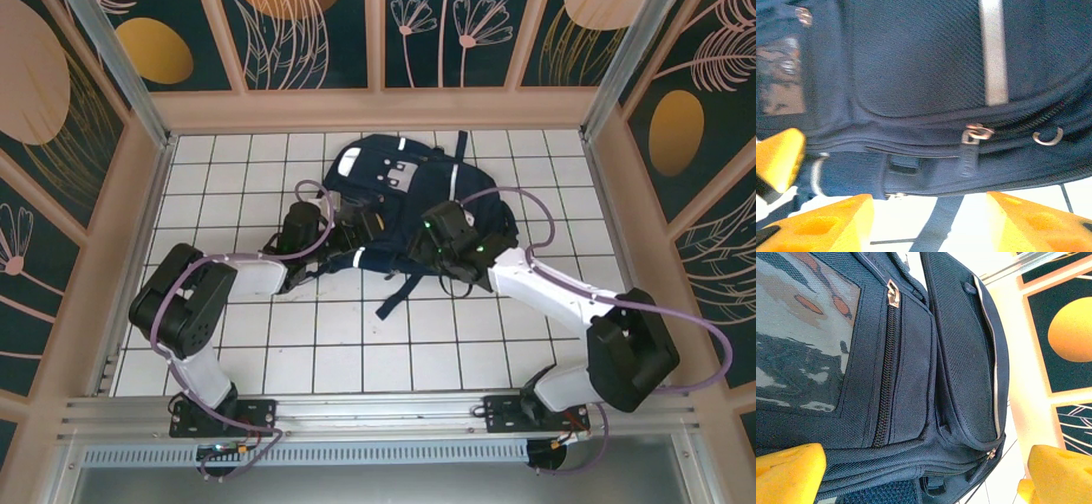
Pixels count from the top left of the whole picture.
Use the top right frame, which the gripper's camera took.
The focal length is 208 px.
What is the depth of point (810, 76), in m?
0.190
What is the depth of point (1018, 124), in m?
0.124
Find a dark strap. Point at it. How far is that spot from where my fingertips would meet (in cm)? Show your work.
Where the fingertips would meet: at (928, 204), depth ~ 9.3 cm
Dark strap: at (937, 226), depth ~ 19.9 cm
Forward = object depth - fingertip depth = 19.9 - 9.3 = 10.6 cm
Right of the fingertips ~ 1.1 cm
Down from the fingertips ~ 6.1 cm
Total distance = sqrt(forward**2 + right**2 + down**2) = sqrt(10.6**2 + 1.1**2 + 6.1**2) = 12.3 cm
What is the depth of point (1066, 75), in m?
0.106
